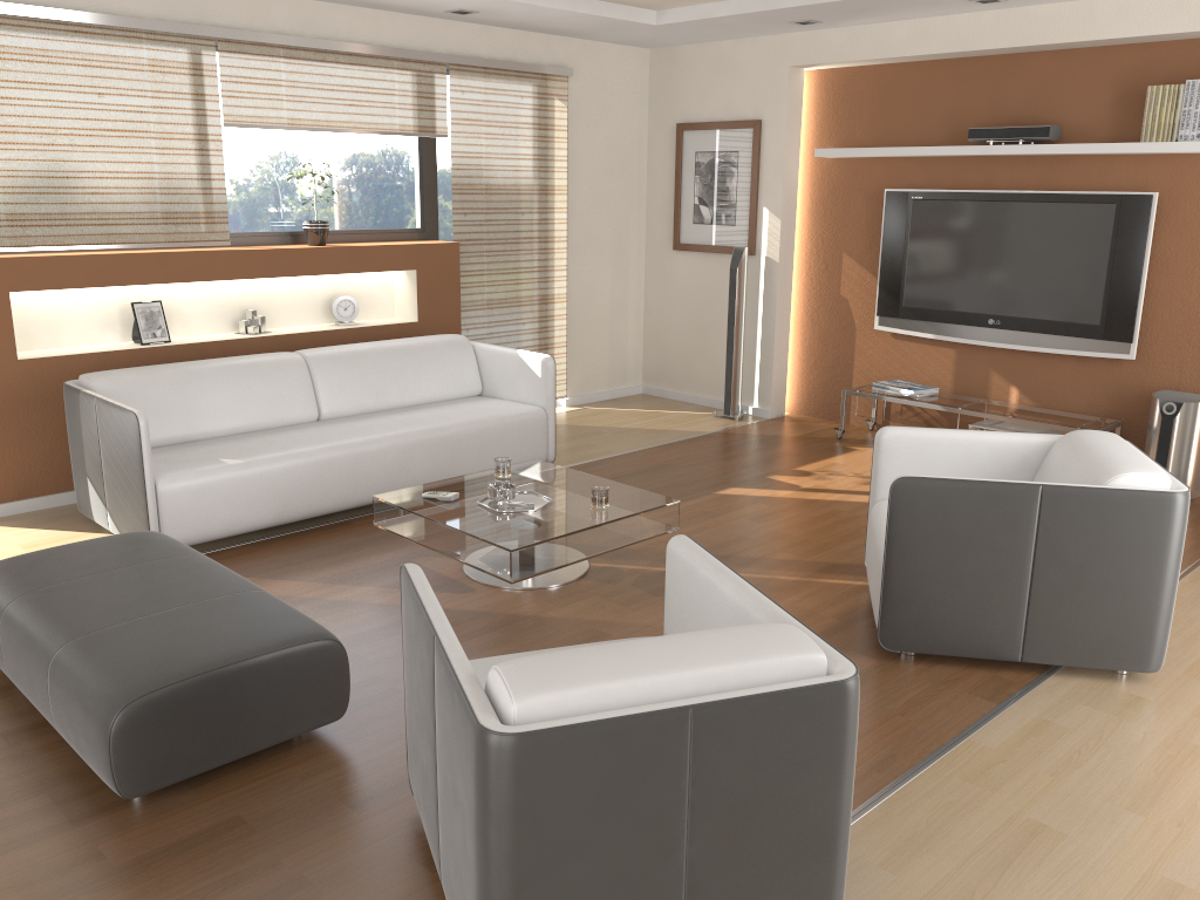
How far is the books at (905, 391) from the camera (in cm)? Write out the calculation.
Edges: (873, 385), (938, 394)
True size ≈ 40.9 cm
Size in the image = sqrt((938 - 873)^2 + (394 - 385)^2) = 66 px
Focal length ≈ 1040 px
Distance from the camera = focal length * true size / size in the image = 1040 * 40.9 / 66 = 644.5 cm
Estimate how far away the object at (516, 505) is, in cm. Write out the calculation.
Edges: (498, 506), (536, 504)
True size ≈ 15.2 cm
Size in the image = sqrt((536 - 498)^2 + (506 - 504)^2) = 38 px
Distance from the camera = focal length * true size / size in the image = 1040 * 15.2 / 38 = 416.0 cm
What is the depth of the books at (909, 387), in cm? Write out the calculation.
Edges: (872, 384), (939, 392)
True size ≈ 41.5 cm
Size in the image = sqrt((939 - 872)^2 + (392 - 384)^2) = 67 px
Distance from the camera = focal length * true size / size in the image = 1040 * 41.5 / 67 = 644.2 cm
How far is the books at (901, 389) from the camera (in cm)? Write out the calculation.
Edges: (872, 385), (938, 393)
True size ≈ 41.0 cm
Size in the image = sqrt((938 - 872)^2 + (393 - 385)^2) = 66 px
Distance from the camera = focal length * true size / size in the image = 1040 * 41.0 / 66 = 646.1 cm
